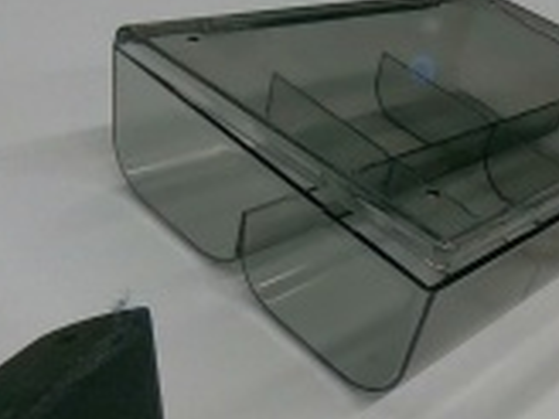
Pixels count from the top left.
The depth of point x=288, y=39 is 27 cm.
Between point x=305, y=117 and point x=288, y=39, the distance is 3 cm.
The depth of point x=39, y=39 is 33 cm.
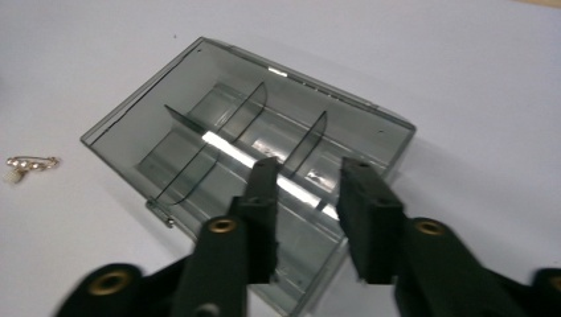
The depth of point x=372, y=175 is 9 cm.
Between point x=500, y=149 and point x=524, y=264, the distance is 7 cm.
The depth of point x=136, y=66 is 31 cm.
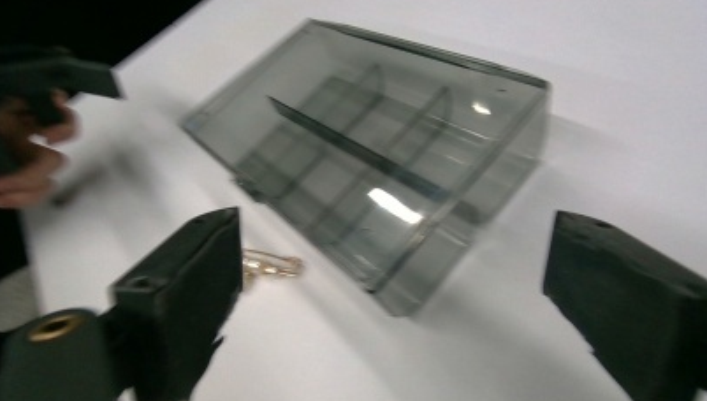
The depth of point x=528, y=57 is 25 cm.
Between point x=528, y=57 and point x=141, y=171, the distance is 32 cm.
The depth of point x=463, y=217 is 17 cm.
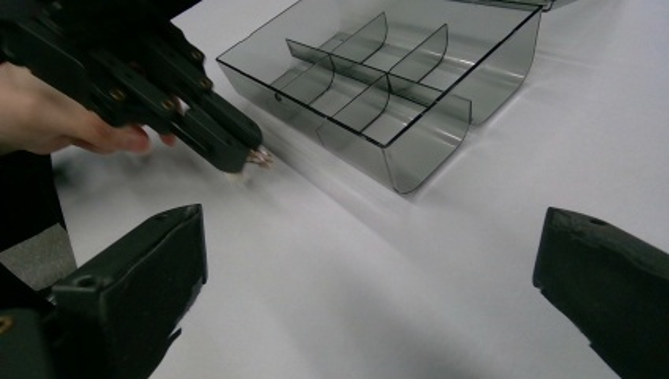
The depth of point x=508, y=150 is 18 cm.
Between point x=616, y=362 and point x=365, y=308, the distance is 10 cm.
The depth of point x=616, y=362 is 7 cm.
